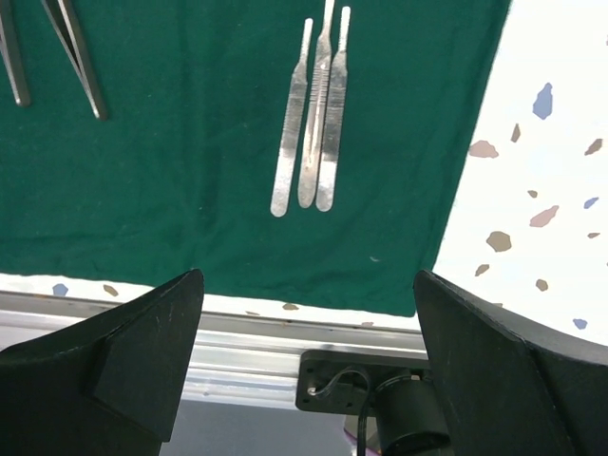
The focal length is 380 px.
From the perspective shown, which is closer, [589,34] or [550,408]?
[550,408]

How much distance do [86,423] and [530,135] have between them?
27.0 cm

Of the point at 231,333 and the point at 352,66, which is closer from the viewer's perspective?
the point at 352,66

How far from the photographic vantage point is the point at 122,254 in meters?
0.281

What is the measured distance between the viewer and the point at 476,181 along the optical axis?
0.838ft

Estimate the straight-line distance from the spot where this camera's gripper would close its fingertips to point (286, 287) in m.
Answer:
0.143

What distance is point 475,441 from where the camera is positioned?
9.4 centimetres

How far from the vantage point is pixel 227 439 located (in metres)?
0.380

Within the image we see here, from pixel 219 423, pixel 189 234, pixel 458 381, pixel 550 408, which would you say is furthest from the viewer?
pixel 219 423

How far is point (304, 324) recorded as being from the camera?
0.320 metres

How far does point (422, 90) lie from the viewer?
227 mm

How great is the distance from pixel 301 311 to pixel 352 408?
117mm

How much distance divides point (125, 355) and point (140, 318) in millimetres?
10

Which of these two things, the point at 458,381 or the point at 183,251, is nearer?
the point at 458,381

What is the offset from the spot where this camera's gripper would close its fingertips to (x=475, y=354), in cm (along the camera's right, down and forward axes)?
(4.3, 1.3, -5.5)

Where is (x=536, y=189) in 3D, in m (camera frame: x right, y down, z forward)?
(0.156, -0.031, 0.257)

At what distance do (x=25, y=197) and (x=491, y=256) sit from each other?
343mm

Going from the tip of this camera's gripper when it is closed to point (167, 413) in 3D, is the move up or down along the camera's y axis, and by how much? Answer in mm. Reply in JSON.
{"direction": "down", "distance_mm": 36}

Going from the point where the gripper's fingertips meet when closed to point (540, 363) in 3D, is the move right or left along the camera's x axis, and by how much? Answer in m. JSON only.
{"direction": "right", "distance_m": 0.043}

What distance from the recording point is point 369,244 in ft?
0.904

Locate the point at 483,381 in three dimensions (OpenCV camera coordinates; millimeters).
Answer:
(42, 36, 90)

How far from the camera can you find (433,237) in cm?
26.9

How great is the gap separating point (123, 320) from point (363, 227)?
0.198m

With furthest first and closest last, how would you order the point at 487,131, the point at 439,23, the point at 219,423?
the point at 219,423 > the point at 487,131 > the point at 439,23

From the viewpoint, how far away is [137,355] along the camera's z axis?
9.3cm

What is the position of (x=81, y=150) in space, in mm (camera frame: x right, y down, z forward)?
(-153, -55, 246)

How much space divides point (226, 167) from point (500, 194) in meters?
0.190
